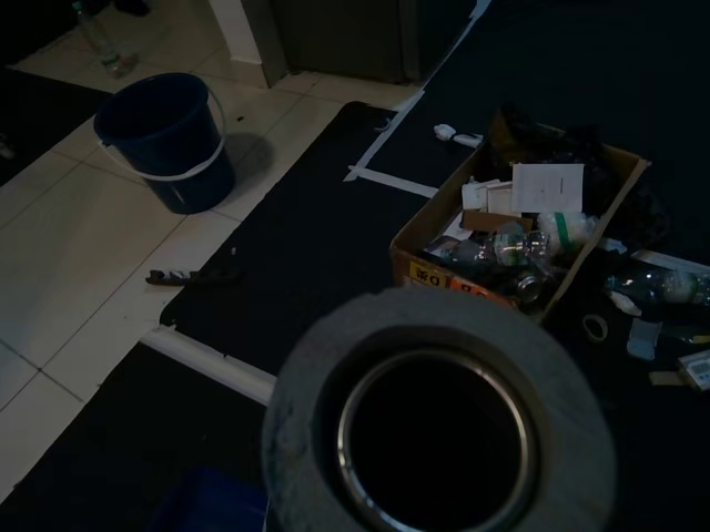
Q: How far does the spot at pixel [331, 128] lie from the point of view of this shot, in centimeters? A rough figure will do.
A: The camera is 121 centimeters from the spot at pixel [331, 128].
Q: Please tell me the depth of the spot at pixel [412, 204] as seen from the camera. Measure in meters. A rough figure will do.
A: I'd estimate 1.00 meters.
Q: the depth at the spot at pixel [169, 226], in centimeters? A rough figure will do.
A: 108 centimeters, roughly.
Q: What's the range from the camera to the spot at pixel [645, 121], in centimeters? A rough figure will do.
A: Somewhere near 104 centimeters.
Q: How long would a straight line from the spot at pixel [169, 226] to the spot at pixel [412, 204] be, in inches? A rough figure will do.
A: Roughly 23 inches in a straight line.
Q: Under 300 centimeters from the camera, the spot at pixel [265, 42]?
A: Yep
